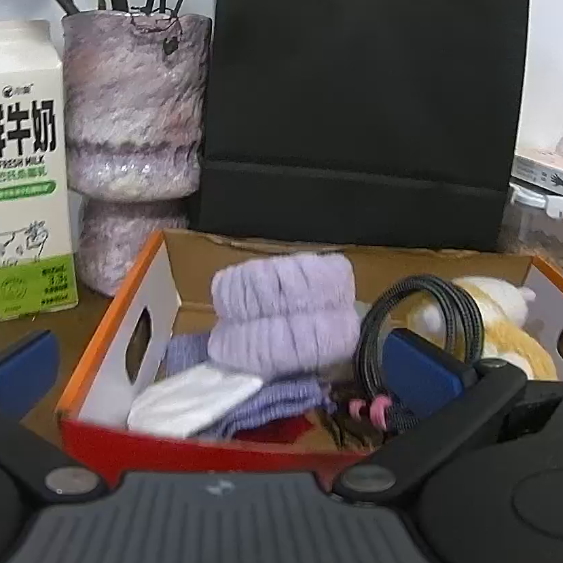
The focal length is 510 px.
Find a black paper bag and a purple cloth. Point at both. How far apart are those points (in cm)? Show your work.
Black paper bag: at (369, 57), depth ~ 36.0 cm
Purple cloth: at (305, 281), depth ~ 23.2 cm
Offset in the image plane ~ 16.5 cm
Depth offset = 36.0 - 23.2 = 12.8 cm
Distance = sqrt(offset in the image plane**2 + depth offset**2) = sqrt(16.5**2 + 12.8**2) = 20.9 cm
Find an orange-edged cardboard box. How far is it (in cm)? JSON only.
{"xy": [162, 299], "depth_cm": 36.3}
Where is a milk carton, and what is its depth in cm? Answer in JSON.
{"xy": [15, 66], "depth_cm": 33.3}
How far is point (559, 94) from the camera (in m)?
0.452
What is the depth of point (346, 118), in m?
0.375
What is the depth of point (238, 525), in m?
0.051
